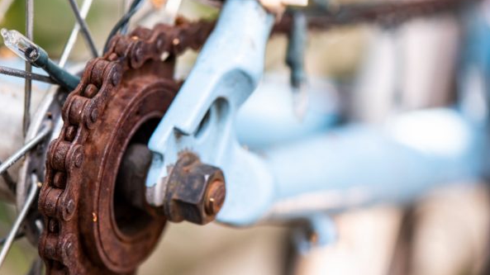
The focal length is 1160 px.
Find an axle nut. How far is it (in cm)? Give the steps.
Pixel: (194, 191)
Opposite edges: (190, 221), (197, 157)
Apparent size = sqrt((197 - 190)^2 + (221 - 157)^2) = 64 px
Physical size ≈ 1.8 cm
Depth = focal length * physical size / apparent size = 1160 * 1.8 / 64 = 32.6 cm
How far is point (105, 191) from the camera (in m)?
0.306
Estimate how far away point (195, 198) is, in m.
0.310
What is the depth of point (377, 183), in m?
0.459
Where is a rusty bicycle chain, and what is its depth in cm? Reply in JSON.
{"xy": [68, 192], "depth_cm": 29.4}
